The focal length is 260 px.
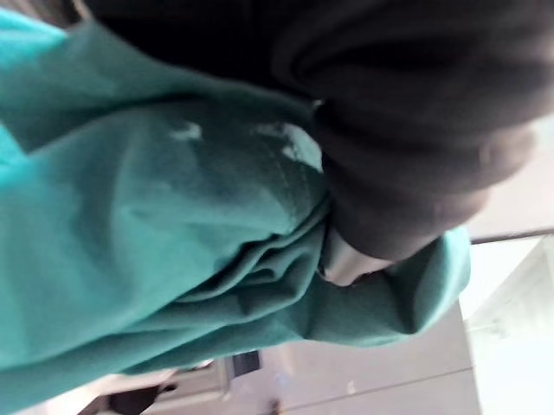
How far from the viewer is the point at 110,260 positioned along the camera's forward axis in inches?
3.08

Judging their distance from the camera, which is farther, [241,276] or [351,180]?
[241,276]

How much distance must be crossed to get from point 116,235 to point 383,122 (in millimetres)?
77

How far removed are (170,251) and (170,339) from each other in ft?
0.120

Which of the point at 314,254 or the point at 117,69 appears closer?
the point at 117,69

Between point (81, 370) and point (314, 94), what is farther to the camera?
point (81, 370)

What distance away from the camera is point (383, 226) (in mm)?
65

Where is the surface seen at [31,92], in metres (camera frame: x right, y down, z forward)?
(-0.069, -0.035, 0.070)

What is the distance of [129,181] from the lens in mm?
73

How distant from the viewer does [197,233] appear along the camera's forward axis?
8.1 centimetres

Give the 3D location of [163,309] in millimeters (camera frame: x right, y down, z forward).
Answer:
(-42, 32, 90)

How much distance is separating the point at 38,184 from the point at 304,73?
0.269 feet

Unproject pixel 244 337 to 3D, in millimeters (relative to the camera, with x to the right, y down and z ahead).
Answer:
(-17, 51, 110)

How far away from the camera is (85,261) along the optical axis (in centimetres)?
7.9

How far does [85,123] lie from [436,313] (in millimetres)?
126

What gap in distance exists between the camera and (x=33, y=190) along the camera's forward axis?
7.6 cm

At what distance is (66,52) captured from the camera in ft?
0.205

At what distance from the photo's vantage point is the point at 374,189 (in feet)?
0.200

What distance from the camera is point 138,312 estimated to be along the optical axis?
0.083 m

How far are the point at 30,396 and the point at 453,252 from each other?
5.56 inches

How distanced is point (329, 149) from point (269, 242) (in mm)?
36
